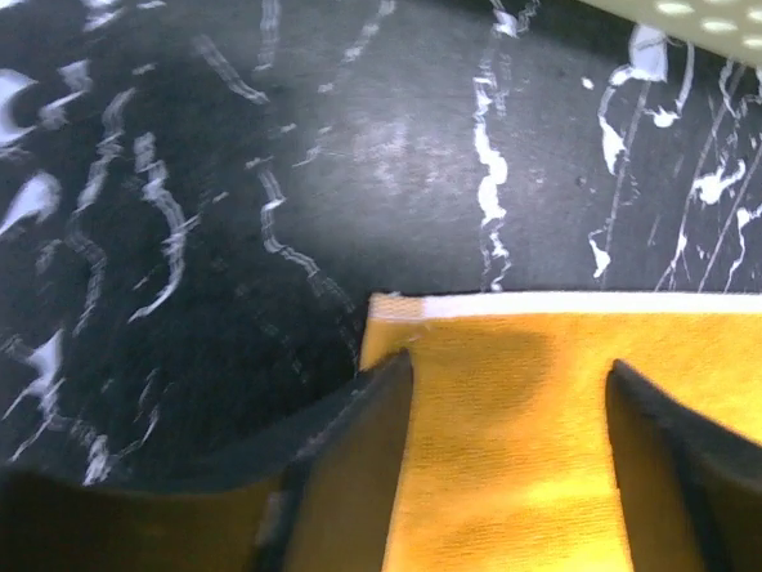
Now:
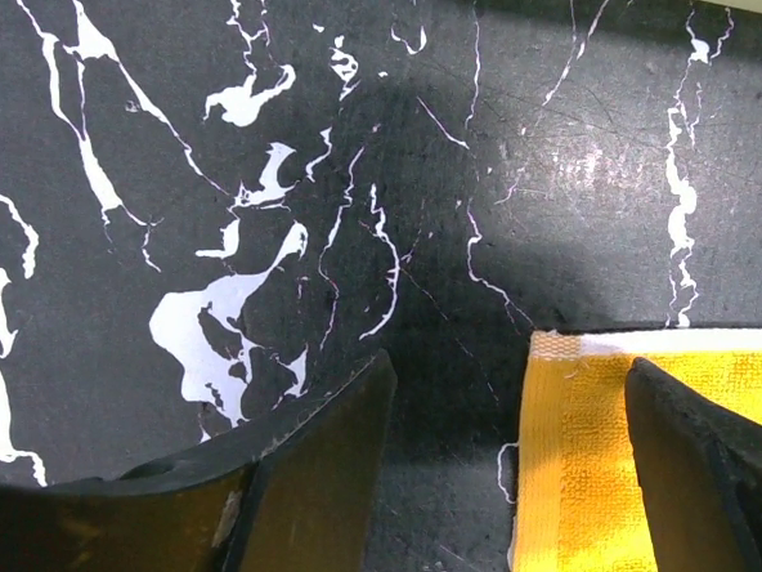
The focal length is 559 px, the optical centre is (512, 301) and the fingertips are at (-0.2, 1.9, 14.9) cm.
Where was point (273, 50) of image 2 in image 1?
out of view
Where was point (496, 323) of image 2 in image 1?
[300, 297]
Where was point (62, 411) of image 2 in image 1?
out of view
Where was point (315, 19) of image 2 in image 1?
out of view
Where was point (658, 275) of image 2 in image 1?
[470, 245]
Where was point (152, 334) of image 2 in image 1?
out of view
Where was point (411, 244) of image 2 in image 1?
[193, 208]
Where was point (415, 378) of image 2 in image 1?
[206, 361]
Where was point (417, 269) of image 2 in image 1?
[204, 237]
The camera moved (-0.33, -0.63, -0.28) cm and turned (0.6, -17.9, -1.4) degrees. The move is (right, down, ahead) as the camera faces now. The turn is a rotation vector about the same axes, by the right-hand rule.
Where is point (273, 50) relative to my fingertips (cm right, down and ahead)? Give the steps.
Match in image 1: out of view, so can't triangulate
Depth by eye ≈ 13.0 cm
Right of the camera = (x - centre x) · depth / focal length = (273 - 512) · 13.0 / 559 = -5.6 cm
Down from the camera = (y - centre y) · depth / focal length = (50 - 301) · 13.0 / 559 = -5.8 cm
From the fingertips = (right, down, depth) - fingertips = (-5.6, -5.8, 13.0) - (-0.2, 1.9, 14.9) = (-5.4, -7.7, -1.9) cm
Between the fingers? no
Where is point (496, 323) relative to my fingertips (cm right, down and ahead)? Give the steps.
Match in image 1: (300, 297)
Lens distortion: small
With the camera's turn undone = (300, 297) rotated by (-0.6, 17.9, 1.4) degrees = (484, 300)
Disparity in y = 300 - 323 = -23 px
Pixels from centre = 300 - 301 = -1 px
Depth = (focal length · move down - pixels from centre · move ahead) / disparity = (559 · (-0.63) - (-1) · (-0.28)) / (-23) = (-352.17 - 0.28) / (-23) = -352.45 / (-23) = 15.3 cm
Right of the camera = (x - centre x) · depth / focal length = (496 - 512) · 15.3 / 559 = -0.4 cm
Down from the camera = (y - centre y) · depth / focal length = (323 - 301) · 15.3 / 559 = 0.6 cm
From the fingertips = (right, down, depth) - fingertips = (-0.4, 0.6, 15.3) - (-0.2, 1.9, 14.9) = (-0.2, -1.3, 0.4) cm
Between the fingers? maybe
